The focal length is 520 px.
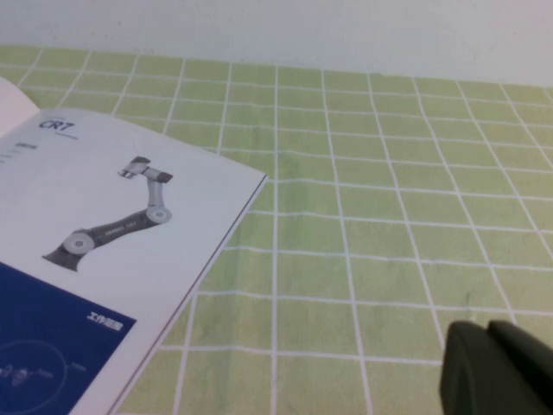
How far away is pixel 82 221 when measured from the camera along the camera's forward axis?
0.35 m

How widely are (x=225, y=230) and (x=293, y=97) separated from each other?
20.6 centimetres

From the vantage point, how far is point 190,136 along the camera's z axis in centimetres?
44.3

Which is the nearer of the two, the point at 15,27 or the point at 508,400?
the point at 508,400

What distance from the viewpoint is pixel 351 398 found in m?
0.27

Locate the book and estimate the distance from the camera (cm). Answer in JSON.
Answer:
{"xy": [112, 259], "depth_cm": 32.4}

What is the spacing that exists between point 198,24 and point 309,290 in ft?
1.10

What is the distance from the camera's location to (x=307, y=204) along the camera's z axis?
0.39 meters

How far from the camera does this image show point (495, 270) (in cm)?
35.3

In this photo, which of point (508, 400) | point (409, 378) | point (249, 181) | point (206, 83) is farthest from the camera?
point (206, 83)

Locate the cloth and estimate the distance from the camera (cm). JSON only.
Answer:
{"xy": [388, 215], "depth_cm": 38.6}

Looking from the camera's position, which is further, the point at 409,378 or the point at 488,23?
the point at 488,23

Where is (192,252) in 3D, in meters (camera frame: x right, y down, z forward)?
(-0.053, 0.021, 0.337)

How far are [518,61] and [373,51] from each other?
0.15 m

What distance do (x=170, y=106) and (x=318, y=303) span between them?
0.25 m

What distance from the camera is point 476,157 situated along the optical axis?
1.491 feet

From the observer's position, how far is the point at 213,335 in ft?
0.96

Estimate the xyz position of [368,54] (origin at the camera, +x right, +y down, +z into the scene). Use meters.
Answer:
(0.097, -0.172, 0.549)

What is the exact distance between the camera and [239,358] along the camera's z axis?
0.28 metres
